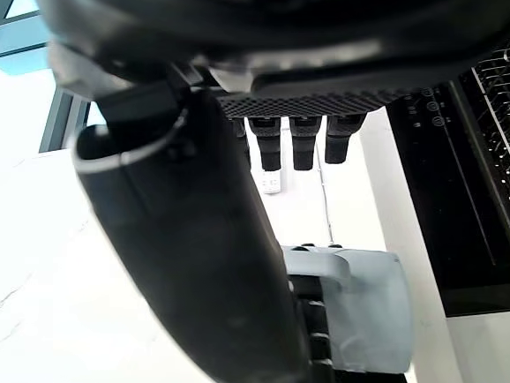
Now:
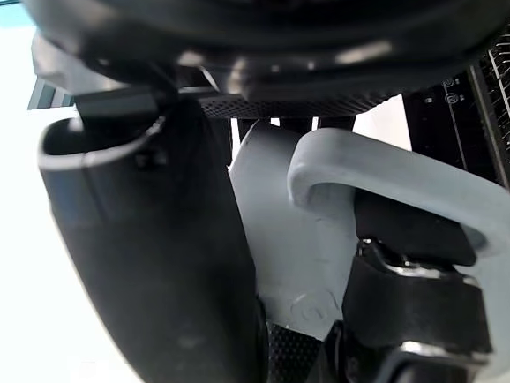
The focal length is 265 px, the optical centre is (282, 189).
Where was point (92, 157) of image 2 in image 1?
moved
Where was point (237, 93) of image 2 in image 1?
on the gripper
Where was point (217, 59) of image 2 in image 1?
on the gripper
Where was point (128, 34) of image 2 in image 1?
on the gripper
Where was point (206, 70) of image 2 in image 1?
on the gripper
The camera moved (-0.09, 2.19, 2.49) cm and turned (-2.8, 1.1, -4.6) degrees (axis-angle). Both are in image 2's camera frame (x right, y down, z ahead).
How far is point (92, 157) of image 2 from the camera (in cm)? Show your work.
In image 1: it moved, so can't triangulate
Estimated depth ≈ 4.7 cm
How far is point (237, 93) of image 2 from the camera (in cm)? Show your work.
In image 1: it moves with the camera, so can't triangulate
Estimated depth ≈ 5.4 cm
